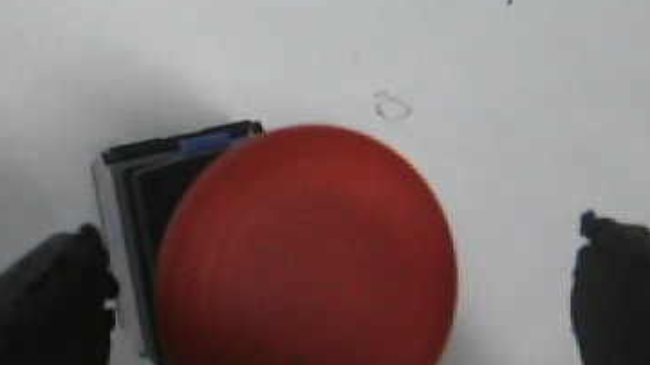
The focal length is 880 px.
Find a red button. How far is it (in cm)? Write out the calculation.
Location: (307, 271)
Edges: (156, 288), (455, 288)
Apparent size = 455 - 156 = 299 px
Actual size ≈ 3.8 cm
Depth = focal length * actual size / apparent size = 880 * 3.8 / 299 = 11.2 cm
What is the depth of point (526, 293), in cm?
20.6
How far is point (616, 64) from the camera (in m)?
0.222
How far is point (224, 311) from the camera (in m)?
0.102
